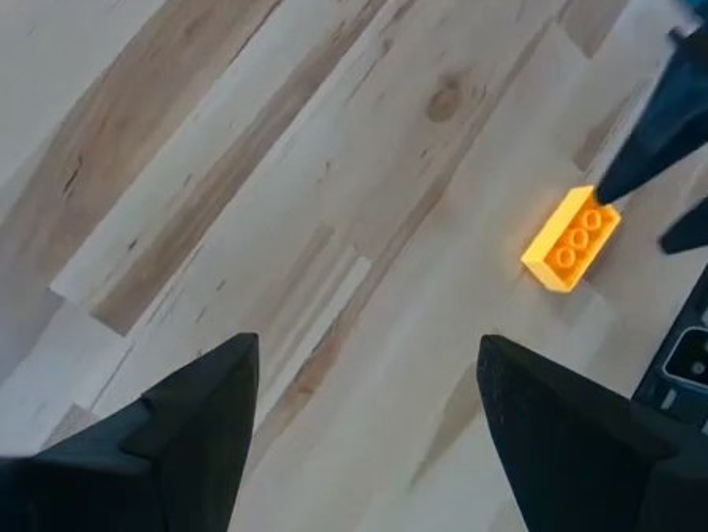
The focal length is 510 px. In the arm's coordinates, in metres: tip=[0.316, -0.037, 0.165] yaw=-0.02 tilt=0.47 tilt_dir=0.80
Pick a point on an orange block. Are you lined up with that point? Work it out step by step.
Orange block: pixel (582, 224)
Where the gripper would land: (243, 303)
Error right in the image ≈ 0.212 m
Error up in the image ≈ 0.045 m
Image right, in the arm's axes = (cos(yaw), sin(yaw)) = (cos(-0.02), sin(-0.02)) = (1.000, -0.020)
Image up, in the arm's axes = (-sin(yaw), cos(yaw)) = (0.020, 1.000)
Move = error right × image right + error up × image up = 0.212 × (1.000, -0.020) + 0.045 × (0.020, 1.000) = (0.213, 0.041) m
Target = tip + move = (0.316, -0.037) + (0.213, 0.041) = (0.529, 0.004) m
Length of the move = √(0.213² + 0.041²) = 0.217 m
Lined up (within 0.02 m)? 0.217 ≥ 0.02, so no
